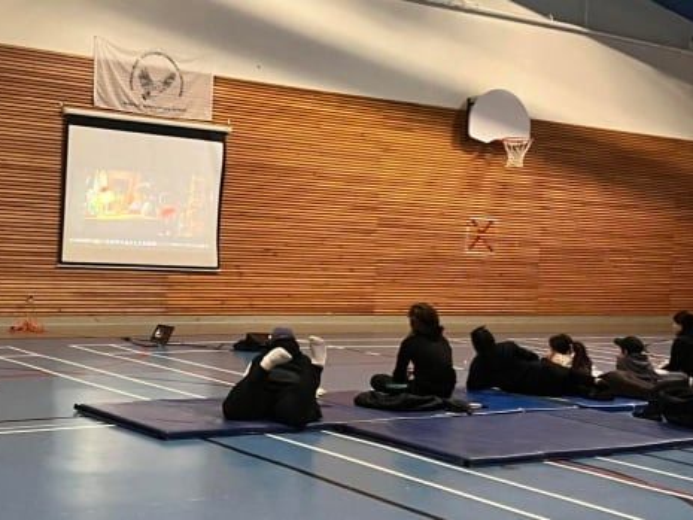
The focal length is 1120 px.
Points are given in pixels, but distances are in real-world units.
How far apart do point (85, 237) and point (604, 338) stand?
10.3m

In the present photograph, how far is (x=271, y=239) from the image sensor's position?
19.9 meters

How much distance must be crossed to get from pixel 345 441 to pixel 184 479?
2.04 m

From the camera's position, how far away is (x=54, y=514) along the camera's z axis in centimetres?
648

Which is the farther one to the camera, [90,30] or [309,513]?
[90,30]

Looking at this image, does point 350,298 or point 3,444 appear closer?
point 3,444

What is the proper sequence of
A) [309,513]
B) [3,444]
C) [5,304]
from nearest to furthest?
[309,513], [3,444], [5,304]

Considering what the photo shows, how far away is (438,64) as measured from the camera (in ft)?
71.3

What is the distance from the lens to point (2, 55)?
16.9 m

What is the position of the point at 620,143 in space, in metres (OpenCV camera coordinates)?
(6.04, -2.56, 24.47)

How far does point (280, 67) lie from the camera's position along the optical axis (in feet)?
64.6

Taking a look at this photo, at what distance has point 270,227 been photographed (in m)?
19.9

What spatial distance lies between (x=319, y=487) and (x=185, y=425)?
2.18 metres

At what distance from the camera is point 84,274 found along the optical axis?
1788 centimetres

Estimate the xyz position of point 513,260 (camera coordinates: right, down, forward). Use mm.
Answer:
(3480, 0, 23234)

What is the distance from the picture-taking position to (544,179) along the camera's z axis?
23.5 metres

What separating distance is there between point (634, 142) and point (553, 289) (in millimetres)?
3880

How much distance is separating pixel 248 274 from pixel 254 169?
1.86 m

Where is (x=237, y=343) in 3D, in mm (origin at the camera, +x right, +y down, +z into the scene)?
(-1626, 1249, 16791)

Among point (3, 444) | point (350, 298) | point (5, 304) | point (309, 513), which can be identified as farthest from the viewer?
point (350, 298)

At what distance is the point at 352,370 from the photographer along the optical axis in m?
14.6

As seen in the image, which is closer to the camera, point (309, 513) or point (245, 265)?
point (309, 513)

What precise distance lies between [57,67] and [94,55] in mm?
645
